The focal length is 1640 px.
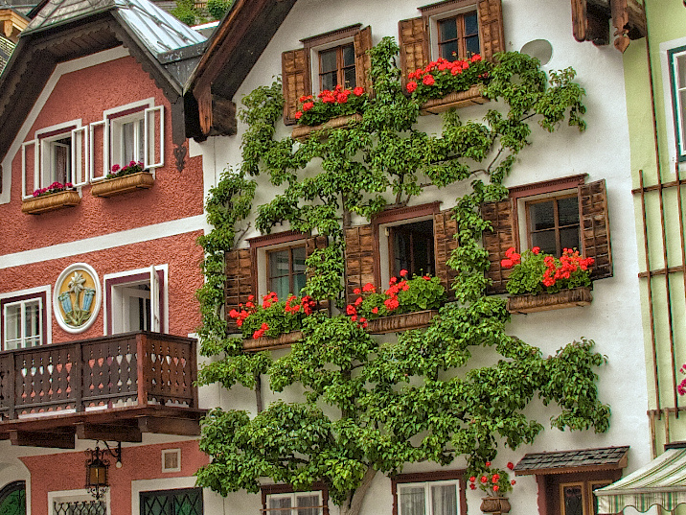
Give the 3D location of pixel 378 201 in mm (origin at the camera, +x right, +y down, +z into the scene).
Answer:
(496, -777, 22970)

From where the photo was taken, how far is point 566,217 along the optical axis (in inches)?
859

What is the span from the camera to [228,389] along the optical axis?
24.1m

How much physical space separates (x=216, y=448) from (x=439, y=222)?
15.1ft

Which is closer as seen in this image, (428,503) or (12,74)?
(428,503)

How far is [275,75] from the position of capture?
81.3 ft

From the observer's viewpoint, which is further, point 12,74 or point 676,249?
point 12,74

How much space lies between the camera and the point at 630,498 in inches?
735

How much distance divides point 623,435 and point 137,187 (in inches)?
348

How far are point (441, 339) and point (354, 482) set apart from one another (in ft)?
7.48

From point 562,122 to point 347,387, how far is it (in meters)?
4.60

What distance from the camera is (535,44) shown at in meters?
22.4

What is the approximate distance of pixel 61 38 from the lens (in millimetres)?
26367

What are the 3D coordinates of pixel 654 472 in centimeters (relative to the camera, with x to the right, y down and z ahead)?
(363, 251, 1940)

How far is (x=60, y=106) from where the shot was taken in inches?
1060

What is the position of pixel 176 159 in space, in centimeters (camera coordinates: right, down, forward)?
(-259, -152, 2539)

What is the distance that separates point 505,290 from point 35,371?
7158mm

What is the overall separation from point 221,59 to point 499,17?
435cm

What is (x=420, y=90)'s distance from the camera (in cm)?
2291

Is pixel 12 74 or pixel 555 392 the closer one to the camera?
pixel 555 392

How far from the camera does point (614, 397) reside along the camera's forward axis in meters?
20.8
